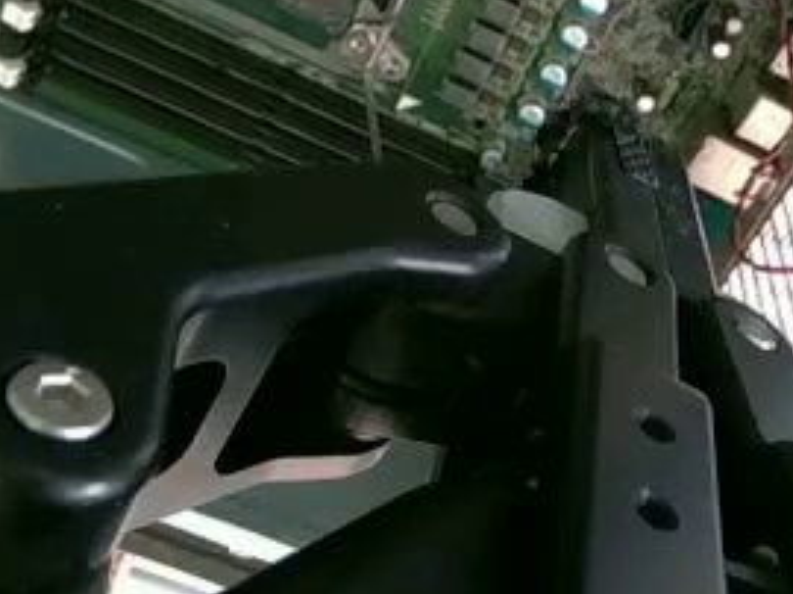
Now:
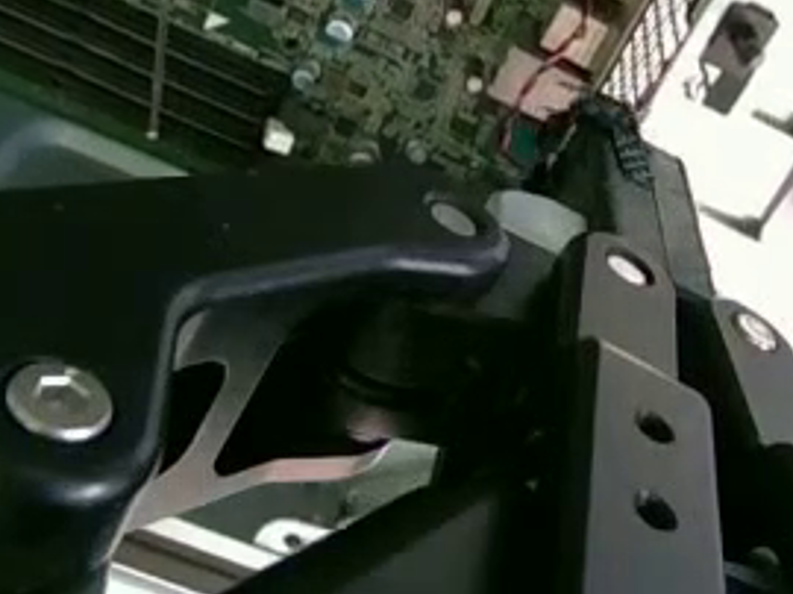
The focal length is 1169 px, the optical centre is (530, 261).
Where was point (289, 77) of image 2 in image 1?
[478, 157]
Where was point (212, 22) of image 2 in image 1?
[404, 103]
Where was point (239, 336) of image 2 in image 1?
on the gripper
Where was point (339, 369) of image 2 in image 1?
on the gripper
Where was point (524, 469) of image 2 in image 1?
on the gripper
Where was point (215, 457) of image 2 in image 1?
on the gripper
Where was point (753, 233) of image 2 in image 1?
out of view
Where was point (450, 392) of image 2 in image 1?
on the gripper
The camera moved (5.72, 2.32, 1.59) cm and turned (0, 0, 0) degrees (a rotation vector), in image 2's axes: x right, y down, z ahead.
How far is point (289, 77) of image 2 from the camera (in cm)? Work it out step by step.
Same point in image 1: (478, 157)
Lens distortion: small
Corrected for the turn = (478, 157) rotated by (0, 0, 0) degrees = (478, 157)
Disparity in x = 478 − 289 = 189 px
Pixels from centre = 478 − 530 = -52 px
Depth = (focal length × move right − pixels from centre × move ahead) / disparity = (1169 × 5.72 − (-52) × 1.59) / 189 = (6686.68 − (-82.68)) / 189 = 6769.36 / 189 = 35.8 cm
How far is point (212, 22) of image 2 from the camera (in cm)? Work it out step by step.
Same point in image 1: (404, 103)
Lens distortion: small
Corrected for the turn = (404, 103) rotated by (0, 0, 0) degrees = (404, 103)
Disparity in x = 404 − 212 = 192 px
Pixels from centre = 404 − 530 = -126 px
Depth = (focal length × move right − pixels from centre × move ahead) / disparity = (1169 × 5.72 − (-126) × 1.59) / 192 = (6686.68 − (-200.34)) / 192 = 6887.02 / 192 = 35.9 cm
